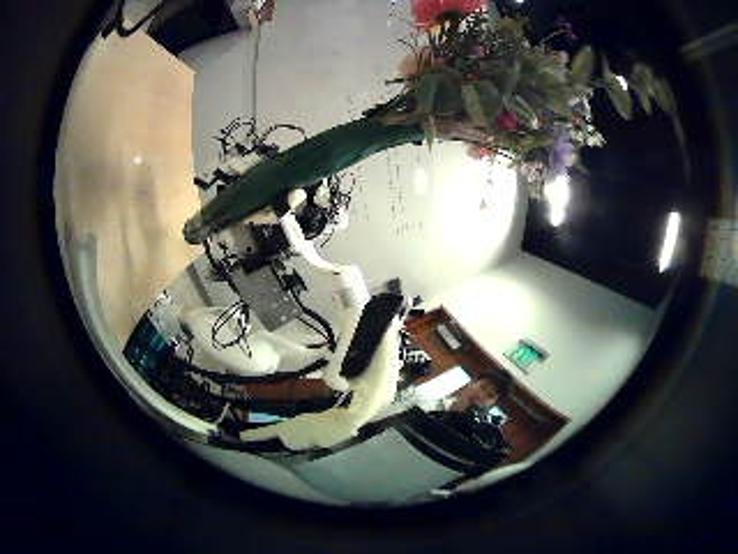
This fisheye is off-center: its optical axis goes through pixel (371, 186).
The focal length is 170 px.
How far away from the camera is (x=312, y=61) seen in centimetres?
99.8

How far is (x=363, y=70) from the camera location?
111.2cm

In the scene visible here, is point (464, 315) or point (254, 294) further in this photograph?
point (464, 315)

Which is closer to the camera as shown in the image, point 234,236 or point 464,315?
point 234,236

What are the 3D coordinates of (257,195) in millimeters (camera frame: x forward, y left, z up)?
(130, 96, -6)

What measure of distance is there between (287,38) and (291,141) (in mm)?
785

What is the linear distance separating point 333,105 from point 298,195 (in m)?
1.11

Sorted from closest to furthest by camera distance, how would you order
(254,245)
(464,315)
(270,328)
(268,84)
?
(270,328) → (254,245) → (268,84) → (464,315)

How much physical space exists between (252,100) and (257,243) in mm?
1174

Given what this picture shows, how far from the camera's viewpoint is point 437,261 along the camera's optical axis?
1.50 meters

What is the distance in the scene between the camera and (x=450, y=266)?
157.7cm

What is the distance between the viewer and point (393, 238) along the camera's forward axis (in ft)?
4.35

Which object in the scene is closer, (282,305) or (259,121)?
(282,305)

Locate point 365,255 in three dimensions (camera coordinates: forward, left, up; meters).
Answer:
(1.268, 0.047, -0.511)

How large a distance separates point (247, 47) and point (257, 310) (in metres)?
1.52

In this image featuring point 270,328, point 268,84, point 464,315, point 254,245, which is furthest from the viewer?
point 464,315

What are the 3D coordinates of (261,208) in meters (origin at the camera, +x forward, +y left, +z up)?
(0.140, 0.099, -0.019)

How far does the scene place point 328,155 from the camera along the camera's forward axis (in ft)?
0.46

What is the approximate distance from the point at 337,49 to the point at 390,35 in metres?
0.48

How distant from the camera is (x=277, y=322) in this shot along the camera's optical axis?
122 mm

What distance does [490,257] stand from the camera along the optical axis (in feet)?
5.87

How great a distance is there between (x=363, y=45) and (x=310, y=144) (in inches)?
55.24

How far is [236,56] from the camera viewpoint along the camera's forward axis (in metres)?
0.82
